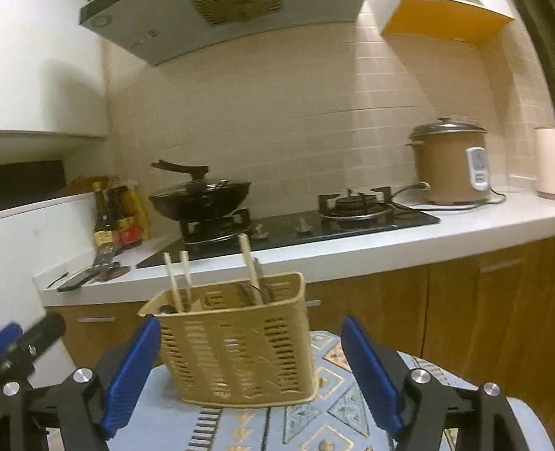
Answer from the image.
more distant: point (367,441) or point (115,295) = point (115,295)
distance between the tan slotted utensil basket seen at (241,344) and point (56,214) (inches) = 32.3
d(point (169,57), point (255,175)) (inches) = 25.3
